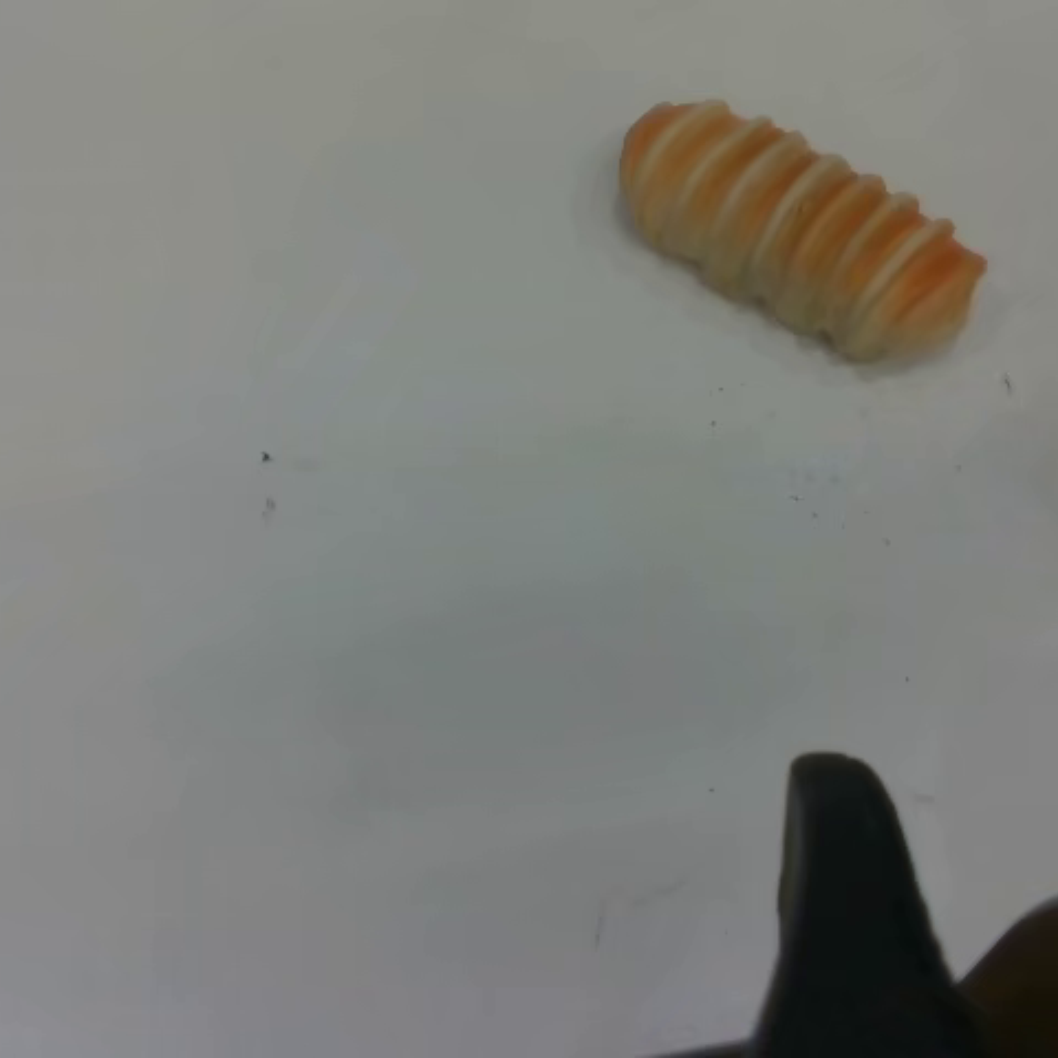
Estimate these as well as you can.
viewer distance to the bread at (792, 232) - 480 mm.
breadth of the bread at (792, 232) - 57 mm.
max dimension of the bread at (792, 232) - 144 mm.
